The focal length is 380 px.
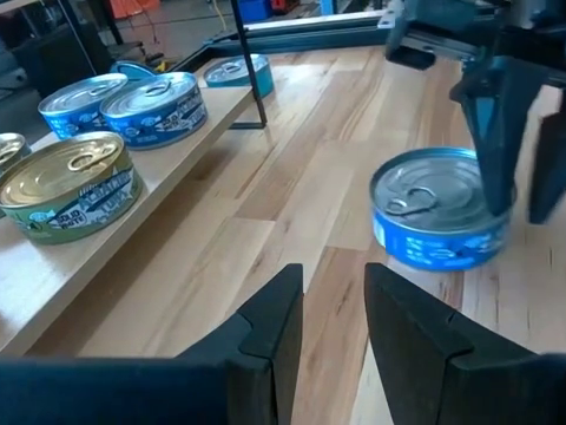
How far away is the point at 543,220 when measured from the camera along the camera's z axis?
0.201 m

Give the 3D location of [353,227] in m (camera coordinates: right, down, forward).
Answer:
(0.049, 0.010, 0.265)

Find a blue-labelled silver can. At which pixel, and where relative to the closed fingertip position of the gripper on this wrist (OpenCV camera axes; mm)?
(440, 213), offset (73, -20, 103)

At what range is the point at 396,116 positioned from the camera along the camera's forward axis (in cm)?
37.1

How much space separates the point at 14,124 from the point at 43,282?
11.947ft

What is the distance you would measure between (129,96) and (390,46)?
236mm

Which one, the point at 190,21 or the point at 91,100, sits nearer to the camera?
the point at 91,100

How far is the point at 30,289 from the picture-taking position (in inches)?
8.65

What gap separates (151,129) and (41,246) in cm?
12.0

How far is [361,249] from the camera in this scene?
24.7 cm

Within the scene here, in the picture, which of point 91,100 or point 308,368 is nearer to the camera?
point 308,368

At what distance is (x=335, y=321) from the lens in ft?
0.690

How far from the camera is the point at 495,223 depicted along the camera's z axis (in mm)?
200

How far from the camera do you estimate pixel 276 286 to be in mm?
89

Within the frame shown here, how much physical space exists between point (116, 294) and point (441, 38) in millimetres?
254

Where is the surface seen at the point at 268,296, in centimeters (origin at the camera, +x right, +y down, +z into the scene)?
(-0.3, 1.8, 8.2)

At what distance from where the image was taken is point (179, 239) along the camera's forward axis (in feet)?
0.978
